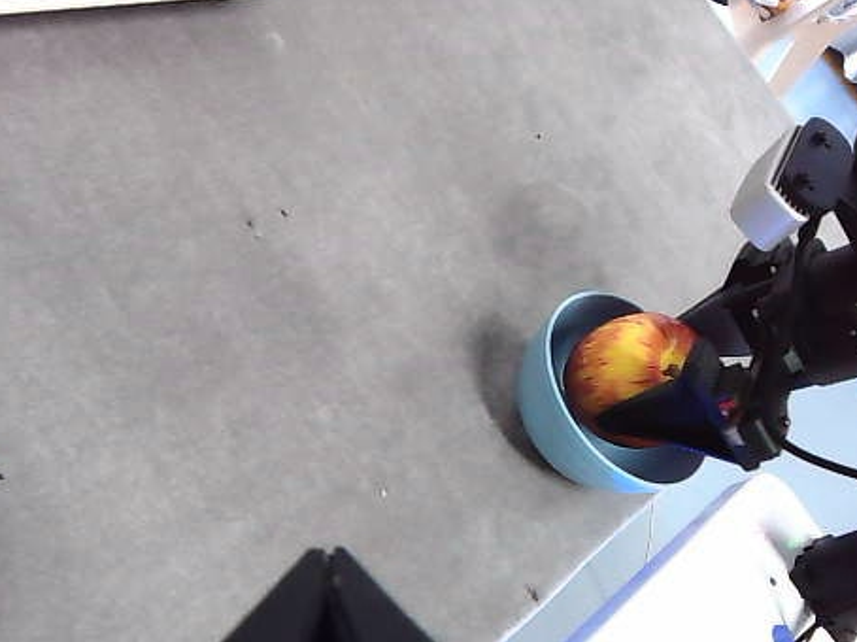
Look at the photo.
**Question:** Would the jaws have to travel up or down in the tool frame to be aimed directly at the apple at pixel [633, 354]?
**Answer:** Down.

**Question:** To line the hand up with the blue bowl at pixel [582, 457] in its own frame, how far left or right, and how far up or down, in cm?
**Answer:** 13.7cm to the right, 11.7cm down.

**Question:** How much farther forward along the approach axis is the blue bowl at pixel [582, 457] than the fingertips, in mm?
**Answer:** About 316mm.

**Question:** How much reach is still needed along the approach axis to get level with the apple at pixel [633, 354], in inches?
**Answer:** About 13.4in.

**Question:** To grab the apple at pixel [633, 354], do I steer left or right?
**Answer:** Right.

